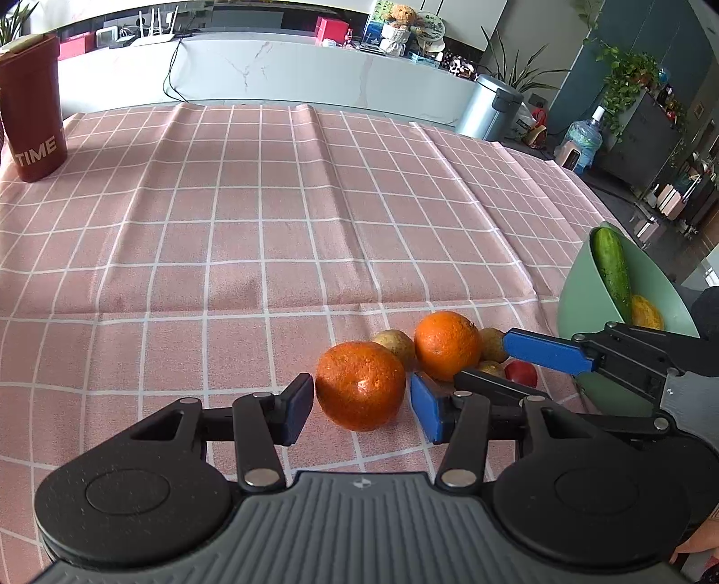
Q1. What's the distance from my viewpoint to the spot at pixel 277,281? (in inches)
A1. It's roughly 8.6 inches from the lens.

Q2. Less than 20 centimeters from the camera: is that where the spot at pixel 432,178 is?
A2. no

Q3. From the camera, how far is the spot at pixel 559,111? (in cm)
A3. The camera is 197.9 centimeters from the spot at pixel 559,111.

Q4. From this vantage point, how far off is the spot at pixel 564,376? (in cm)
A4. Roughly 23.2 centimeters from the viewpoint.

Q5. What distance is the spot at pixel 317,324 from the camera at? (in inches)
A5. Depth: 8.2 inches.

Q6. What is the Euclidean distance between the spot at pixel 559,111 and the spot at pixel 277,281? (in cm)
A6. About 275.8 centimeters, straight-line.

